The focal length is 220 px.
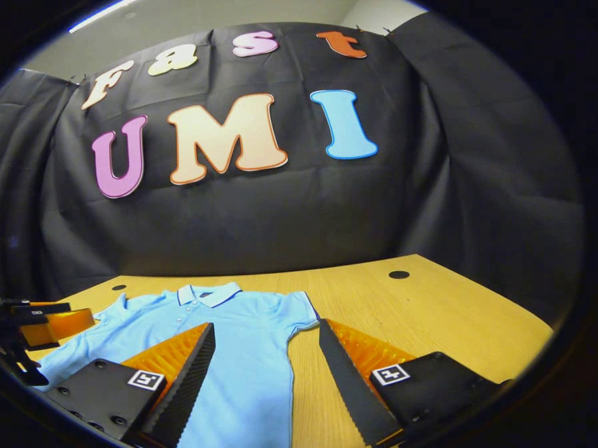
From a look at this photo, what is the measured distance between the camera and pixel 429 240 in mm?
652

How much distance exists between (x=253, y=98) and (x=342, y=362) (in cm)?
73.7

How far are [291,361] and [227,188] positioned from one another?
51.4 cm

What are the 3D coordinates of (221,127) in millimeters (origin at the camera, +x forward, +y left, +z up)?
(557, 223, 337)

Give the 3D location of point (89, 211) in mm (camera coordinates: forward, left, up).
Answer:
(499, 770, 65)

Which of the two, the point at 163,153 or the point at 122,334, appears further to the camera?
the point at 163,153

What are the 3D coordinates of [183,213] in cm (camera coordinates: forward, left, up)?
(56.8, 34.1, 3.8)

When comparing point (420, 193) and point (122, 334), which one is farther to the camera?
point (420, 193)

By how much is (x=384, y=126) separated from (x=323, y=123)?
0.210m

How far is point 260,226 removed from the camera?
23.44 inches

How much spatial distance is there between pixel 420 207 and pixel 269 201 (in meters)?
0.508

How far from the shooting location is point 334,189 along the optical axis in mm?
599

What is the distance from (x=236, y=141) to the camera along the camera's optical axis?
0.569 meters

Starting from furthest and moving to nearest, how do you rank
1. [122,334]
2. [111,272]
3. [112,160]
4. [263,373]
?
[111,272] > [112,160] > [122,334] > [263,373]

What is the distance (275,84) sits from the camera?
1.864 feet

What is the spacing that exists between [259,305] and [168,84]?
88.7 cm

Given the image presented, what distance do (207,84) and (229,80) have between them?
0.268 ft

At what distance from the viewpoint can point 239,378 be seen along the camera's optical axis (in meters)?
0.183

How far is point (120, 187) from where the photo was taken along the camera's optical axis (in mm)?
511

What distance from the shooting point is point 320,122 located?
0.587 m

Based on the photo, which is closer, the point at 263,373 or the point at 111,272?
the point at 263,373

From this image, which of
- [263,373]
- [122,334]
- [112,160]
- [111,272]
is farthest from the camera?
[111,272]

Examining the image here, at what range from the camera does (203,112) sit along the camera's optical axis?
1.783 ft
